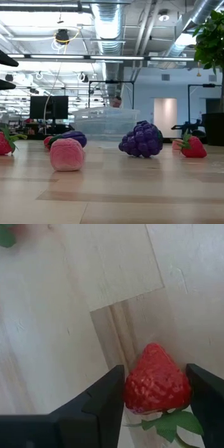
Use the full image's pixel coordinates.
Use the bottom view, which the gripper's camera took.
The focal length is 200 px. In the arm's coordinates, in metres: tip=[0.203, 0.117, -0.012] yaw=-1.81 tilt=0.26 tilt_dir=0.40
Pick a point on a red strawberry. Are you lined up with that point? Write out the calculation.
Red strawberry: pixel (155, 381)
Going straight down, the gripper lands at: (156, 371)
Offset right in the image ≈ 0.001 m
Offset up in the image ≈ 0.000 m
Image right, in the arm's axes = (cos(yaw), sin(yaw)) = (cos(-1.81), sin(-1.81)) = (-0.237, -0.972)
Image up, in the arm's axes = (-sin(yaw), cos(yaw)) = (0.972, -0.237)
Move = offset right × image right + offset up × image up = 0.001 × (-0.237, -0.972) + 0.000 × (0.972, -0.237) = (0.000, -0.001) m
New position = tip + move = (0.203, 0.117) + (0.000, -0.001) = (0.203, 0.116) m
Distance to move = √(0.000² + (-0.001)²) = 0.001 m
Lined up (within 0.02 m)? 0.001 < 0.02, so yes
